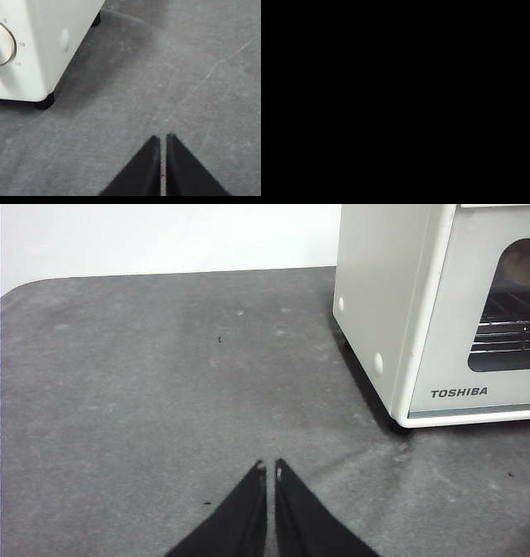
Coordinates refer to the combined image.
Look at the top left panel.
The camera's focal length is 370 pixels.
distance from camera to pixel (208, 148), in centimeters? 27.7 centimeters
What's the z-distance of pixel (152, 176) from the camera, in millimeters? 97 millimeters
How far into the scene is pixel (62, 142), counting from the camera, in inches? 11.3 inches
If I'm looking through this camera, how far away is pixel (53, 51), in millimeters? 276 millimeters
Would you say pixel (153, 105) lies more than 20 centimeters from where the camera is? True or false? true
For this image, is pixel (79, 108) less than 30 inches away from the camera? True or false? true
